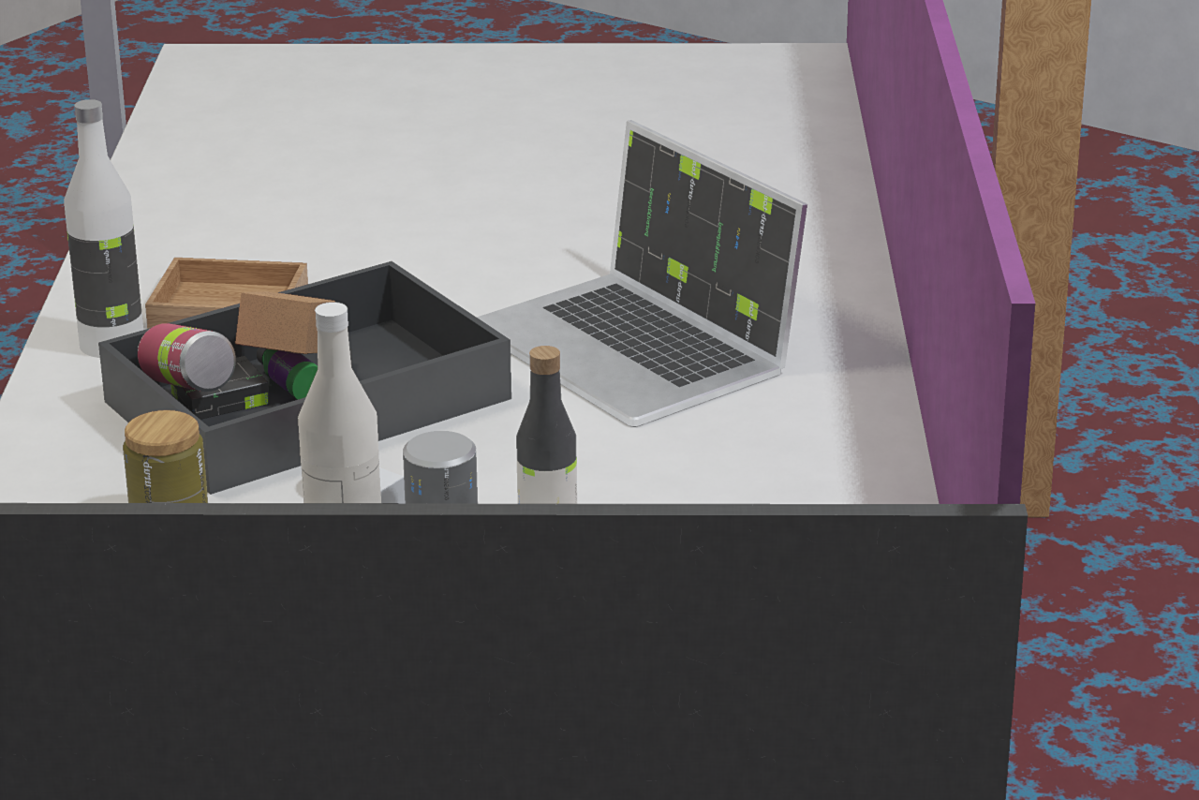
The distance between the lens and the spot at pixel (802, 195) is 3.53 m.
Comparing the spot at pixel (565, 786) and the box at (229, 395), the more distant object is the box at (229, 395).
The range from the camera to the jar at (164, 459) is 2.72 m.
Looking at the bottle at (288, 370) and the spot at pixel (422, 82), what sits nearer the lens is the bottle at (288, 370).
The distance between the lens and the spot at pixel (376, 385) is 2.90 m.
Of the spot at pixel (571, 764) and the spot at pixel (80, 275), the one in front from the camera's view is the spot at pixel (571, 764).
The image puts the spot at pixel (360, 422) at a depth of 2.56 m.
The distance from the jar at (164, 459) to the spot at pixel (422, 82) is 1.32 m.
